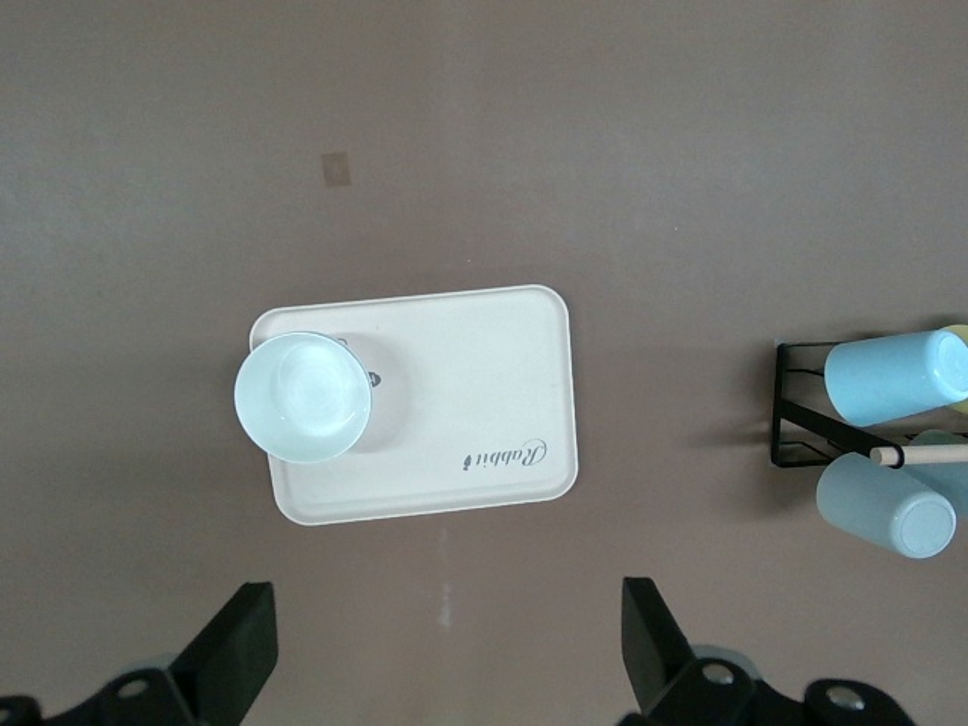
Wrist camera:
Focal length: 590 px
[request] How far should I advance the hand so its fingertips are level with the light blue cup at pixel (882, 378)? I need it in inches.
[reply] 12.1 inches
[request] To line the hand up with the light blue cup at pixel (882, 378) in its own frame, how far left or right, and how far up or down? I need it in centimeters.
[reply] right: 32.6 centimeters; up: 2.8 centimeters
